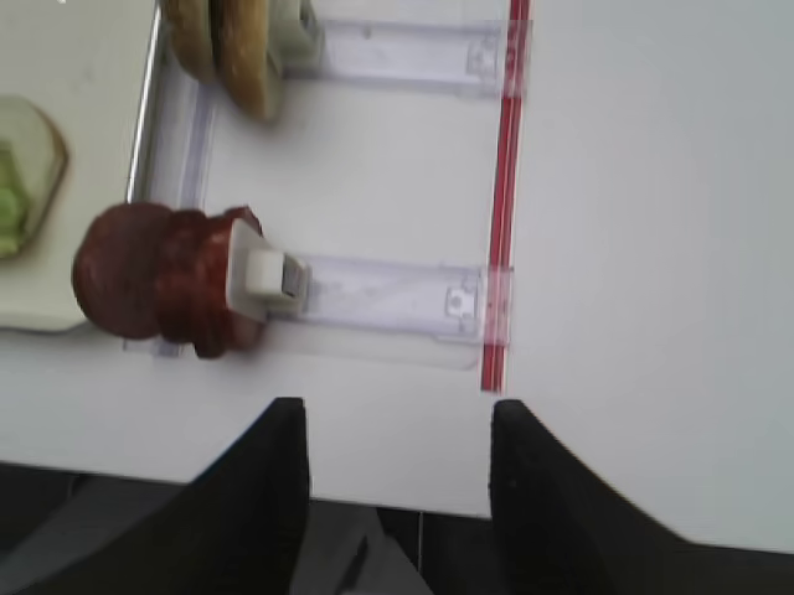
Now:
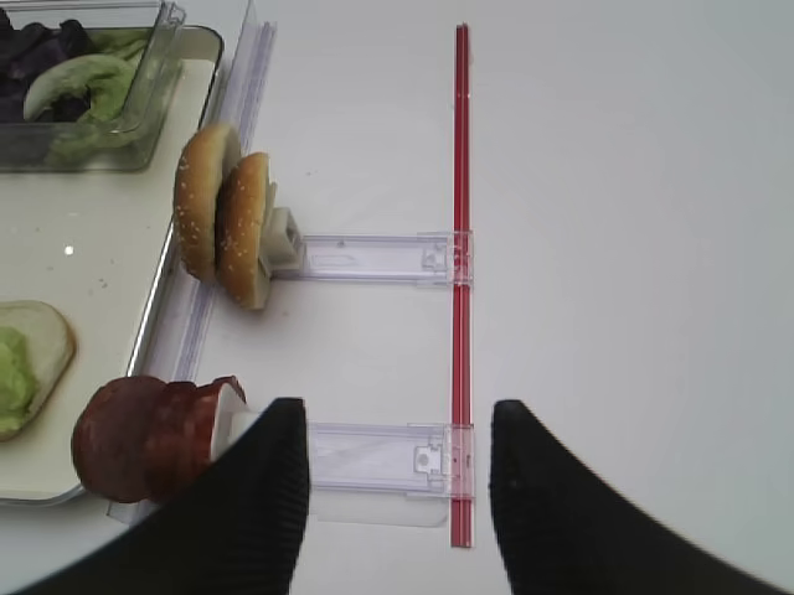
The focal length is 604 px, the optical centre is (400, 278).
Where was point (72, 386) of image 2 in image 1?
[69, 200]
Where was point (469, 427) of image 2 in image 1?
[507, 269]
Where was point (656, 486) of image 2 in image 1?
[708, 339]
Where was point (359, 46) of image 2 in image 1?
out of view
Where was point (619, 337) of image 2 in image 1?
[696, 170]
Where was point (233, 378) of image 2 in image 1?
[247, 209]
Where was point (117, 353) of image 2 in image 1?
[114, 162]
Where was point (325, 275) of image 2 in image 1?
[348, 75]
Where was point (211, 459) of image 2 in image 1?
[226, 305]
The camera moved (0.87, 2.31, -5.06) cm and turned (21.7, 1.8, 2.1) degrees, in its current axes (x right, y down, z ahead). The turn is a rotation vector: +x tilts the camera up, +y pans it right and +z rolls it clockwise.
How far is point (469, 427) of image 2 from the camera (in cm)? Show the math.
In image 1: (507, 269)
Lens distortion: small
Corrected for the turn = (507, 269) rotated by (-21.7, -1.8, -2.1) degrees = (498, 503)
Disparity in y = 503 - 427 = 76 px
Pixels from centre = 503 - 278 = 225 px
Depth = (focal length · move down - pixels from centre · move ahead) / disparity = (604 · 2.31 - 225 · (-5.06)) / 76 = (1395.24 - (-1138.5)) / 76 = 2533.74 / 76 = 33.3 cm
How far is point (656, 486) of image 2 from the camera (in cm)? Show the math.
In image 1: (708, 339)
Lens distortion: small
Corrected for the turn = (708, 339) rotated by (-21.7, -1.8, -2.1) degrees = (725, 576)
Disparity in y = 576 - 486 = 90 px
Pixels from centre = 576 - 278 = 298 px
Depth = (focal length · move down - pixels from centre · move ahead) / disparity = (604 · 2.31 - 298 · (-5.06)) / 90 = (1395.24 - (-1507.88)) / 90 = 2903.12 / 90 = 32.3 cm
